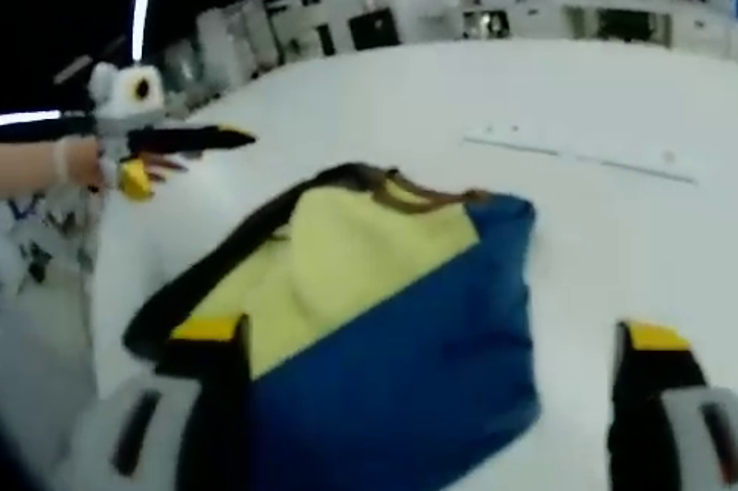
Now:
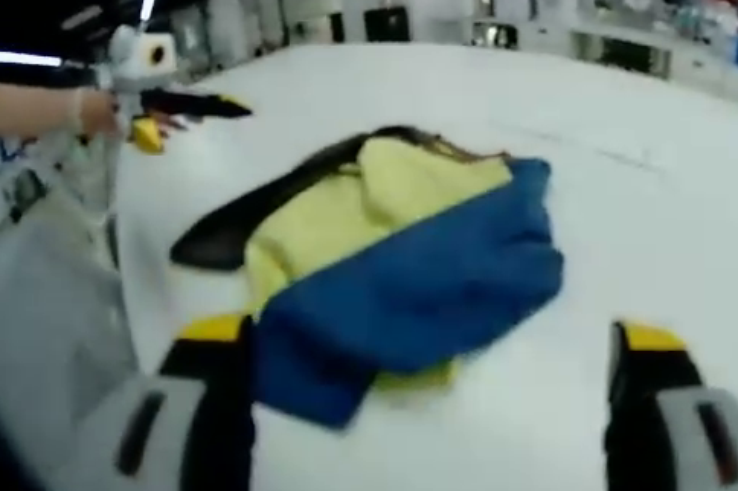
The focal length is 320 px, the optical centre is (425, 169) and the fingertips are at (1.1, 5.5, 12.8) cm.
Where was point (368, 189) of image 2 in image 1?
[293, 271]
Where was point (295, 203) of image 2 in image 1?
[240, 273]
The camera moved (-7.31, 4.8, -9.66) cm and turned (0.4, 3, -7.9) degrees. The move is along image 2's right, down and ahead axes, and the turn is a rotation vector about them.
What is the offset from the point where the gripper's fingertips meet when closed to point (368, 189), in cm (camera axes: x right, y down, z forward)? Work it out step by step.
Same point in image 1: (293, 271)
Lens distortion: too large to triangulate
Estimated depth ≈ 33.0 cm
Right of the camera = (x - centre x) × depth / focal length = (368 - 425) × 33.0 / 320 = -5.9 cm
Down from the camera = (y - centre y) × depth / focal length = (189 - 169) × 33.0 / 320 = 2.1 cm
Offset = (right, down, depth) - fingertips = (-5.9, 2.1, 33.0) - (1.1, 5.5, 12.8) = (-7.0, -3.4, 20.2) cm
Between the fingers? no
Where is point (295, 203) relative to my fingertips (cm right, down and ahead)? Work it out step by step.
Same point in image 1: (240, 273)
Lens distortion: too large to triangulate
Estimated depth ≈ 31.6 cm
Right of the camera ≈ -13.7 cm
Down from the camera ≈ 3.6 cm
Offset = (right, down, depth) - fingertips = (-13.7, 3.6, 31.6) - (1.1, 5.5, 12.8) = (-14.8, -1.9, 18.8) cm
Between the fingers? no
